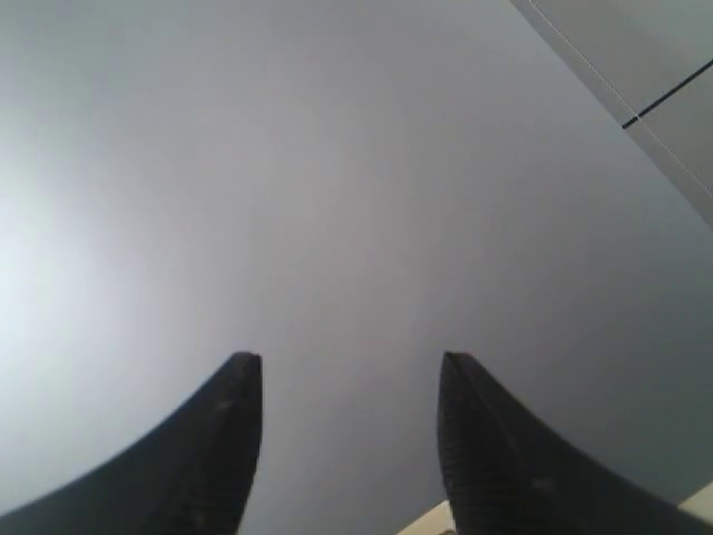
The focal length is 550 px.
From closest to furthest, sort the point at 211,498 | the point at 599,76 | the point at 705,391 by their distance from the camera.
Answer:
1. the point at 211,498
2. the point at 705,391
3. the point at 599,76

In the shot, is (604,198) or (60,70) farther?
(60,70)

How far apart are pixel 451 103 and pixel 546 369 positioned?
1.566 ft

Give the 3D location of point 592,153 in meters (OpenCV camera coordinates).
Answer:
(0.391, -0.149, 0.909)

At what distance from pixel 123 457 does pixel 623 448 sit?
0.971 m

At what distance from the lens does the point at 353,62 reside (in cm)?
98.6

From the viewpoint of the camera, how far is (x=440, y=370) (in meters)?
0.947

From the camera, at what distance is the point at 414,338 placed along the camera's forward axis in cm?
95.5

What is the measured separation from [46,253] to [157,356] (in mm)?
288

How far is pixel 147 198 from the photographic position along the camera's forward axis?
1.015 m

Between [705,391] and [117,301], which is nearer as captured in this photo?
[705,391]

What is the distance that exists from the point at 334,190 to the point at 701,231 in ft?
1.950

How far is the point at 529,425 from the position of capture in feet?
0.287

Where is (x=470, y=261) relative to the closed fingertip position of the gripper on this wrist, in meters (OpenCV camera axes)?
(0.200, -0.002, 0.821)

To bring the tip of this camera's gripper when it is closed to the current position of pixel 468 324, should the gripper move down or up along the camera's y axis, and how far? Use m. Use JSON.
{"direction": "down", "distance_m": 0.106}

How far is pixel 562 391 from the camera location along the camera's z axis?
903mm

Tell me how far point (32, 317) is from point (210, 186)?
0.417 metres

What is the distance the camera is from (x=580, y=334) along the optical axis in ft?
2.960

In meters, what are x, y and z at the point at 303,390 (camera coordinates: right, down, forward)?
(-0.091, 0.260, 0.977)

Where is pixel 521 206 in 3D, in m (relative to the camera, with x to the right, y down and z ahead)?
(0.282, -0.063, 0.926)

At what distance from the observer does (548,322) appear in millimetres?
914

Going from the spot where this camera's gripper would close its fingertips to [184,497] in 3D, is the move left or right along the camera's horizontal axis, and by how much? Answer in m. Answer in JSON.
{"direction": "left", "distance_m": 0.021}

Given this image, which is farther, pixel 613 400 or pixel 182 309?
pixel 182 309

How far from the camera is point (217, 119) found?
100.9 cm

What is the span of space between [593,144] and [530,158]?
0.327 feet

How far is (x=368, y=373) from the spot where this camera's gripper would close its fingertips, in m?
0.866

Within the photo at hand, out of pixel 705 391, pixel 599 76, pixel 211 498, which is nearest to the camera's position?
pixel 211 498
